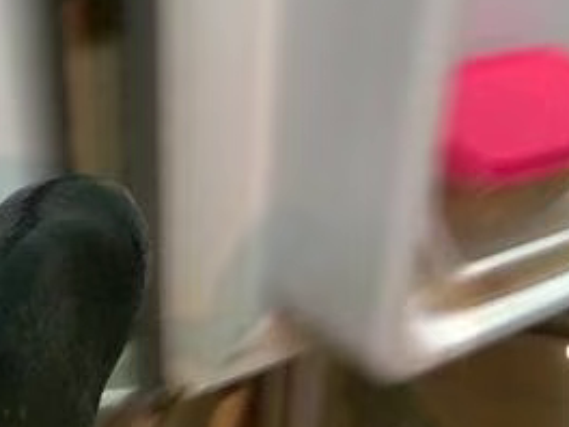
Operator: Say how much deeper the pink-lidded container at x=544, y=113 sits than the spot at x=57, y=240. Answer in inches. Reply in plain English.
Robot: 7.6 inches farther.
Operator: What is the Euclidean distance between the pink-lidded container at x=544, y=113 and the spot at x=110, y=46, in inches? Reply in plain English.
Robot: approx 5.3 inches
Operator: Between the spot at x=287, y=175 and the spot at x=57, y=240, how far is it, in inches? Reply in plain English.
Robot: Just about 6.9 inches.
